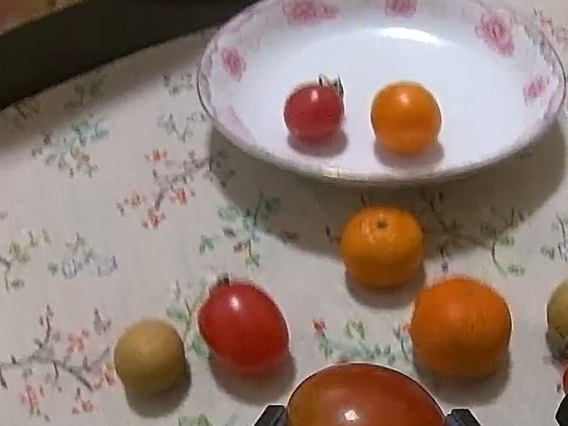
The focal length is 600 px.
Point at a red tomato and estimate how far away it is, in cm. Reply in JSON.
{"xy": [243, 326], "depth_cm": 20.0}
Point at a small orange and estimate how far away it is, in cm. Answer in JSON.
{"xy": [407, 117], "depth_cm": 26.0}
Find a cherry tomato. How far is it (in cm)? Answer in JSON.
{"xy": [313, 113], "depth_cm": 26.6}
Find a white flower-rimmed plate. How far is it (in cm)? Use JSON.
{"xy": [479, 25], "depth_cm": 32.4}
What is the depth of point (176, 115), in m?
0.308
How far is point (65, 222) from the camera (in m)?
0.260
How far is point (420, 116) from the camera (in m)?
0.260
